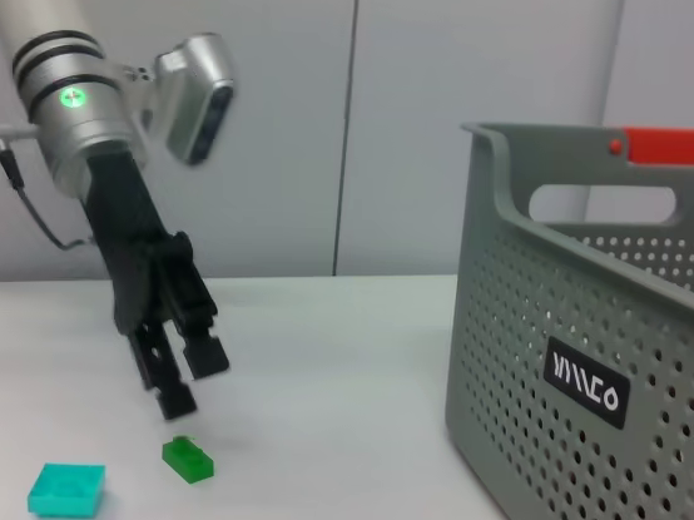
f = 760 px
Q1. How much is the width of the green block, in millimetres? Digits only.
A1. 20

